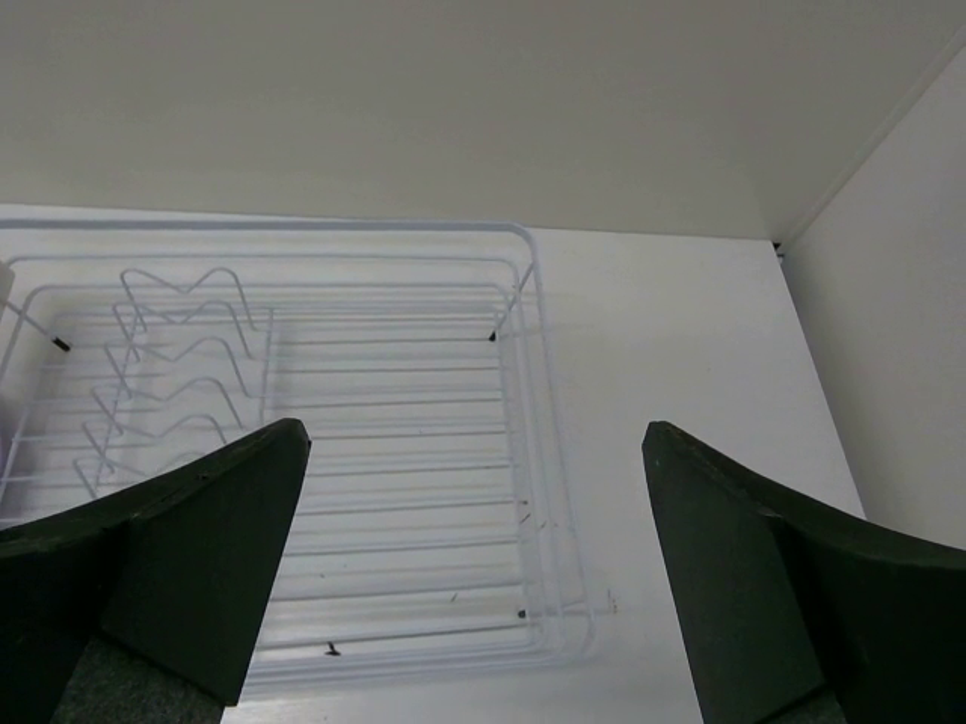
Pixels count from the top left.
> Distance the end effector must still advance to draw even with the dish rack at (390, 335)? No need to be exact.
27 centimetres.
> Give the lateral move that would center the gripper on the dish rack at (390, 335). No need to be exact.
Left 9 centimetres.
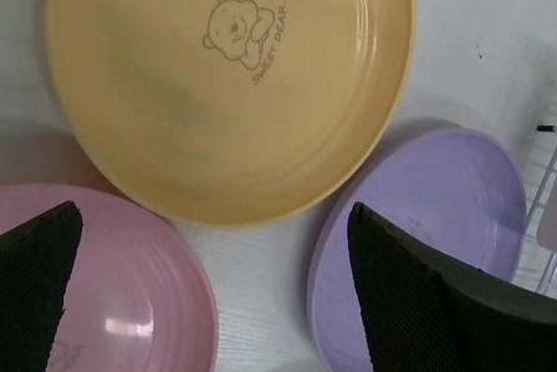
> Distance the end effector must still advance to draw even with the orange plate at (231, 15)? No need to be exact.
13 centimetres.
> Give the lateral move that would center the gripper on the dish rack at (548, 274). No need to be exact.
Right 31 centimetres.
